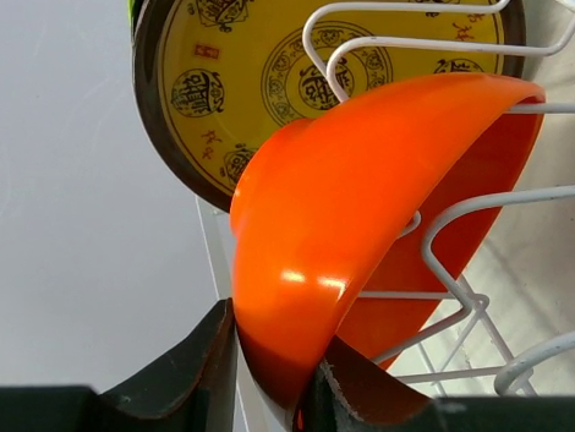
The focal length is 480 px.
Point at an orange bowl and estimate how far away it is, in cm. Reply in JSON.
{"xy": [328, 193], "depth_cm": 10.1}
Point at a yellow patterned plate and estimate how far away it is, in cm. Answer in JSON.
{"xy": [225, 72], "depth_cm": 19.6}
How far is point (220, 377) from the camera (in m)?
0.10
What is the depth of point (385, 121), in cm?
10.4
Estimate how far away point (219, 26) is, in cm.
18.2
